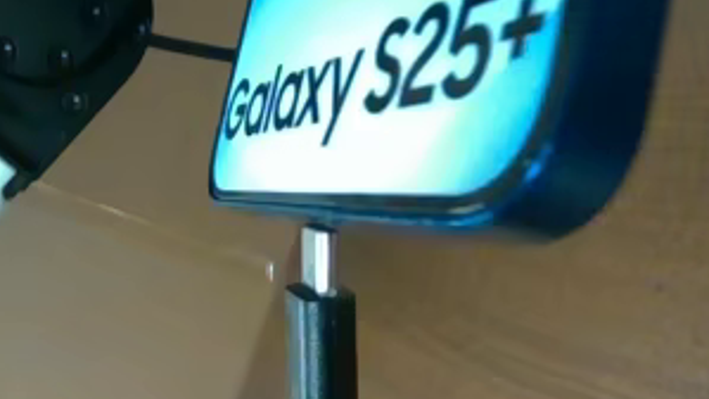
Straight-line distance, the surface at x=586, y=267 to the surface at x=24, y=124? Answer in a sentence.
The surface at x=586, y=267 and the surface at x=24, y=124 are 34.2 centimeters apart.
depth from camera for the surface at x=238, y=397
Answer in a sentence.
Seen from the camera, the surface at x=238, y=397 lies at a depth of 89.5 centimeters.
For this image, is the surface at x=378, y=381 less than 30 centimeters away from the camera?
No.
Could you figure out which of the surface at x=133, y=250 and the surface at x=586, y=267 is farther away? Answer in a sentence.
Between the surface at x=133, y=250 and the surface at x=586, y=267, the more distant from the lens is the surface at x=133, y=250.
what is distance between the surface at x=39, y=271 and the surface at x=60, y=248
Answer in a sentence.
The surface at x=39, y=271 and the surface at x=60, y=248 sit about 3.4 centimeters from each other.
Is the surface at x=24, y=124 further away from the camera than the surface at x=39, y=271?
No.
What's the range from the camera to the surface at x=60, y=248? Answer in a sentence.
The camera sees the surface at x=60, y=248 at a depth of 84.1 centimeters.
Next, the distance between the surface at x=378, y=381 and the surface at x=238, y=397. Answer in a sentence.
The actual distance between the surface at x=378, y=381 and the surface at x=238, y=397 is close to 32.7 centimeters.
